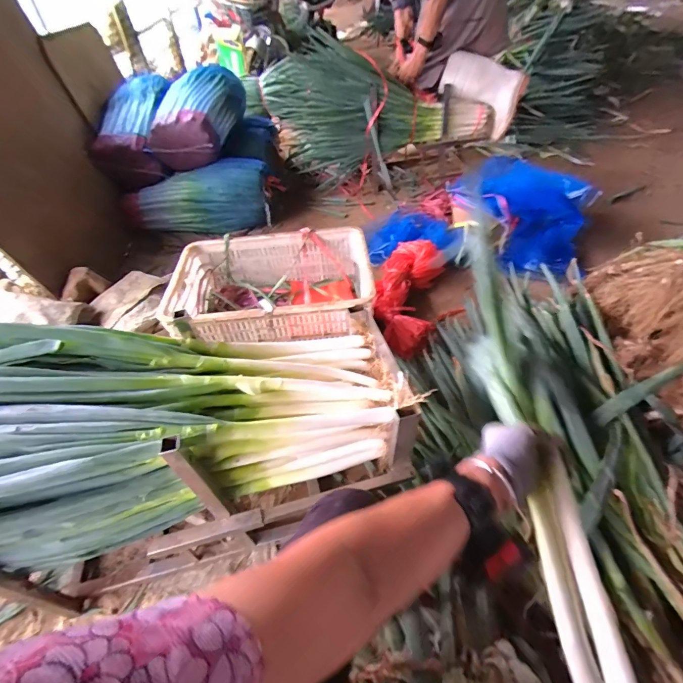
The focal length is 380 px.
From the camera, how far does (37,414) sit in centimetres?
54.6

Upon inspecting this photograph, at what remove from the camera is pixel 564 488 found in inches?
15.94

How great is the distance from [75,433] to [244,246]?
71.5cm

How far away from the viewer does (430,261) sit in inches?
53.06

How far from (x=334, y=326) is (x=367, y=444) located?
1.121 feet

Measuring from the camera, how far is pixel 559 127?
1.96 meters

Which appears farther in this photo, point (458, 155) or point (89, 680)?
point (458, 155)

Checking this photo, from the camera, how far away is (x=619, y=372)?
0.85m

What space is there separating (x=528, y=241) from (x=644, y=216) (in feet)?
2.11

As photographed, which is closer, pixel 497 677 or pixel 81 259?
pixel 497 677

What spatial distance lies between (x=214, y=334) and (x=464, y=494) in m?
0.72

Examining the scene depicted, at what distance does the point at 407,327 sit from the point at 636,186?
1.42 m

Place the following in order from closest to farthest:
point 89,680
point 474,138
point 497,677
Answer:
1. point 89,680
2. point 497,677
3. point 474,138

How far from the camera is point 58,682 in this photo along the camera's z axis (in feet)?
0.48

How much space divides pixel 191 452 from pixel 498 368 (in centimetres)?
45.6

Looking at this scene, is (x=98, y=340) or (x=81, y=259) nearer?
(x=98, y=340)

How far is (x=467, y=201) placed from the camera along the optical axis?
137.9cm

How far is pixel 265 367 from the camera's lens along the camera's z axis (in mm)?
732

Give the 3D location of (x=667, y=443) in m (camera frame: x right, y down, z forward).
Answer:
(0.674, 0.210, 0.786)

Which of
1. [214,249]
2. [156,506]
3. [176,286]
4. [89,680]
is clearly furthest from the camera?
[214,249]

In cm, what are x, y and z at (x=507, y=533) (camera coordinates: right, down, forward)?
(15.0, 17.4, 34.4)

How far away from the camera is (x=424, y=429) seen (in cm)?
99.3

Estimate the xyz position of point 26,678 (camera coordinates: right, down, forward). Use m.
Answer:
(-0.119, 0.128, 0.144)
